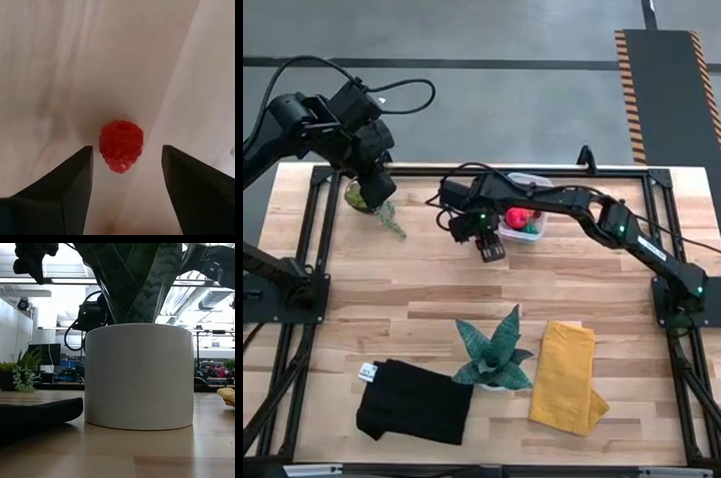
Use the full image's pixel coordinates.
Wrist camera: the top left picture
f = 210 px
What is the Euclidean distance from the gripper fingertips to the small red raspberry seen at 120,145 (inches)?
Close to 0.3in.

